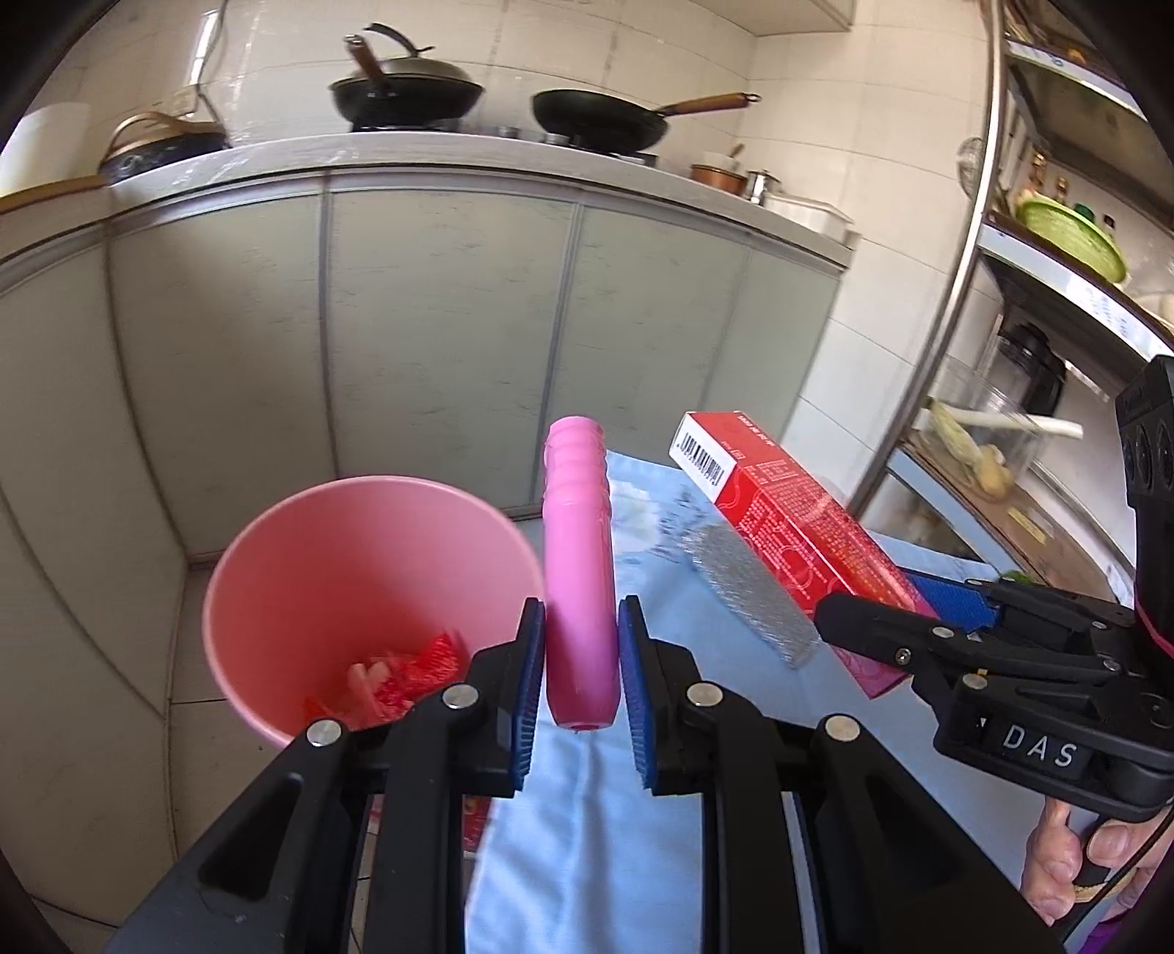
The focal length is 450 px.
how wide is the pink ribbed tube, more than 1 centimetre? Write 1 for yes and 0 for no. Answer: 1
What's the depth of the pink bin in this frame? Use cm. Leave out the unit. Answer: 35.9
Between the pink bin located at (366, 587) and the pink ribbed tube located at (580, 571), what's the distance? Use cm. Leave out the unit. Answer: 30.1
